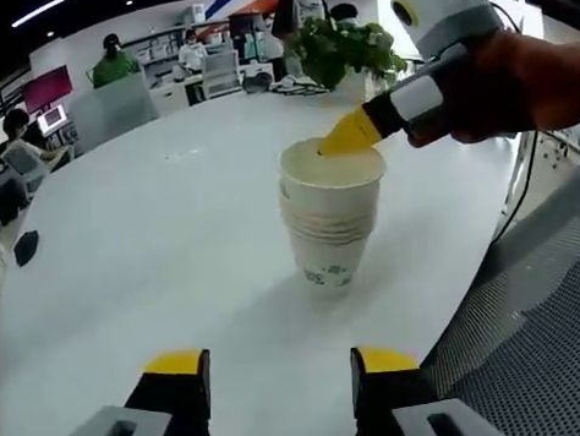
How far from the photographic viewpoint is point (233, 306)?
0.23m

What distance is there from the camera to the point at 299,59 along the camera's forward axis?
739 millimetres

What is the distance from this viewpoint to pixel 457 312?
205mm

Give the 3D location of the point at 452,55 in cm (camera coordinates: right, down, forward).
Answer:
(10.4, -10.4, 11.7)

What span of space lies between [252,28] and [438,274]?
4.18 meters

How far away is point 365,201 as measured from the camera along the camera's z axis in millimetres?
169

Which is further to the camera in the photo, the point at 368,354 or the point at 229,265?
the point at 229,265

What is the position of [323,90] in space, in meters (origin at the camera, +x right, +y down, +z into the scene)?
(0.138, -0.515, 0.948)

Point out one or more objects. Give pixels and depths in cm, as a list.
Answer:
- white table [138,256]: 29.9 cm

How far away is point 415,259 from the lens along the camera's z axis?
0.26 meters

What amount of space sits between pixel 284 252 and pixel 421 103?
20.9cm

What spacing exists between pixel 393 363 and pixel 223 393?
5.99 inches

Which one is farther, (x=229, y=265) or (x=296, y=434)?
(x=229, y=265)

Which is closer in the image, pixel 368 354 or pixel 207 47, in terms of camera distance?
pixel 368 354

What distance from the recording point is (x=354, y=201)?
0.17 meters

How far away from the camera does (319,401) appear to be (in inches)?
6.29

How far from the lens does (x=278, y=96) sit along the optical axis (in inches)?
36.09

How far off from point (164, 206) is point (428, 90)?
0.39 metres
